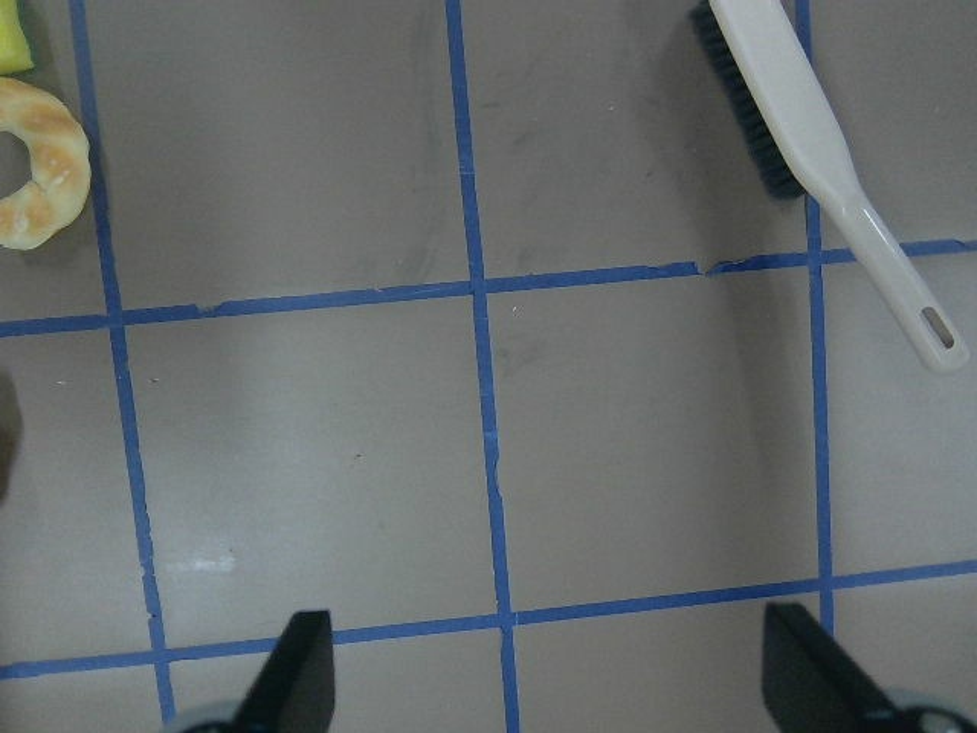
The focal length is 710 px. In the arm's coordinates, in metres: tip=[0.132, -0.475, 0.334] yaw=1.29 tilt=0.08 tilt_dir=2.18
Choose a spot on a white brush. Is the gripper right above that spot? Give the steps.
White brush: pixel (826, 138)
Going straight down, the gripper lands at: (488, 433)
Gap right in the image: about 0.210 m
Gap up in the image: about 0.188 m
Image right, in the arm's axes = (cos(yaw), sin(yaw)) = (cos(1.29), sin(1.29)) = (0.277, 0.961)
Image up, in the arm's axes = (-sin(yaw), cos(yaw)) = (-0.961, 0.277)
Move = gap right * image right + gap up * image up = 0.210 * (0.277, 0.961) + 0.188 * (-0.961, 0.277) = (-0.122, 0.254) m
Goal = tip + move = (0.132, -0.475) + (-0.122, 0.254) = (0.010, -0.221) m
Length of the move = sqrt((-0.122)^2 + 0.254^2) = 0.282 m
Lined up (within 0.02 m)? 0.282 >= 0.02, so no
